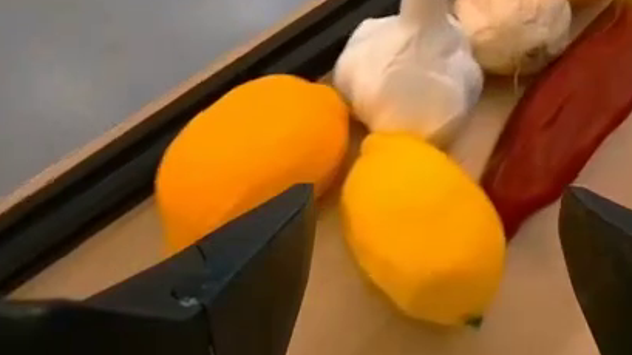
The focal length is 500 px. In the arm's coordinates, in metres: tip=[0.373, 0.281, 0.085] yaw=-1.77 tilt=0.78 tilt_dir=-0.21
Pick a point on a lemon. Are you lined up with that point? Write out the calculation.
Lemon: at (421, 229)
Spot straight below the gripper: (413, 247)
Error right in the image ≈ 0.003 m
Error up in the image ≈ 0.006 m
Image right, in the arm's axes = (cos(yaw), sin(yaw)) = (cos(-1.77), sin(-1.77)) = (-0.198, -0.980)
Image up, in the arm's axes = (-sin(yaw), cos(yaw)) = (0.980, -0.198)
Move = error right · image right + error up · image up = 0.003 · (-0.198, -0.980) + 0.006 · (0.980, -0.198) = (0.005, -0.004) m
New position = tip + move = (0.373, 0.281) + (0.005, -0.004) = (0.378, 0.277) m
Length of the move = √(0.005² + (-0.004)²) = 0.006 m
Lined up (within 0.02 m)? 0.006 < 0.02, so yes
